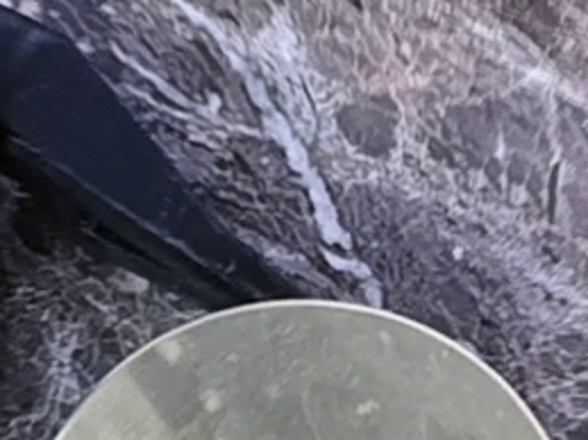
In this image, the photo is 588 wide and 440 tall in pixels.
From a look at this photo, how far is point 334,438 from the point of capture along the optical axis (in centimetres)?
10.6

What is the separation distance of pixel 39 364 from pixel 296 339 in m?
0.089

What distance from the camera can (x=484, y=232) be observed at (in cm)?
18.5

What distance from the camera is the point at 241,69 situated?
0.196 m

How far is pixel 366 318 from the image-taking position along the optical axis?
11.0cm

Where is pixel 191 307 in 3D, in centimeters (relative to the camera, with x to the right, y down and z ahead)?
(-2.4, 2.0, 17.8)

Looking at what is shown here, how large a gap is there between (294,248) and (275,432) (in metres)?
0.080

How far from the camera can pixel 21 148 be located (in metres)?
0.121

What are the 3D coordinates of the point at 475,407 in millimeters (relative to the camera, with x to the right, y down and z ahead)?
(26, 26, 106)

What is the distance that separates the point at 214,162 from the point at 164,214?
0.197 feet

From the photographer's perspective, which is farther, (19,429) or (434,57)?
(434,57)

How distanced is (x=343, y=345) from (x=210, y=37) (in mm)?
114

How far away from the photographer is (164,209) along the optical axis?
13.0 cm

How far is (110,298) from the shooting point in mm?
178

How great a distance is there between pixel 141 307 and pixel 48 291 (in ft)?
0.076

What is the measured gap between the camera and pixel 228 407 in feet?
0.352

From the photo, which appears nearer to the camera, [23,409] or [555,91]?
[23,409]

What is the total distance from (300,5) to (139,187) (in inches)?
3.70

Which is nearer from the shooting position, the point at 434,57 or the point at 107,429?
the point at 107,429

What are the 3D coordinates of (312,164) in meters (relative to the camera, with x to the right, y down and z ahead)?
(0.004, -0.013, 0.189)

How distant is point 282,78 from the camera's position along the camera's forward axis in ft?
0.641

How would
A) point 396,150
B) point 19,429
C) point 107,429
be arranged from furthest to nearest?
1. point 396,150
2. point 19,429
3. point 107,429

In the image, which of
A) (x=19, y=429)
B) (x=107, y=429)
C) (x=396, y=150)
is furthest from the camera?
(x=396, y=150)
